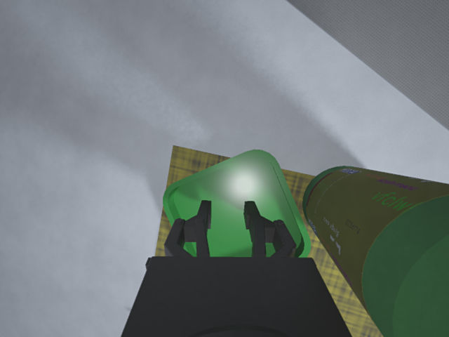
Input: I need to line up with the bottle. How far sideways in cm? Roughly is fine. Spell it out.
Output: five centimetres to the right
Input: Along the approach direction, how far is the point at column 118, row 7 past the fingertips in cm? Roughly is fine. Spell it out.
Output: nine centimetres
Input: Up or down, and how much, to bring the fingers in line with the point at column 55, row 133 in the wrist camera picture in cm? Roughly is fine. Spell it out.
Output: five centimetres up
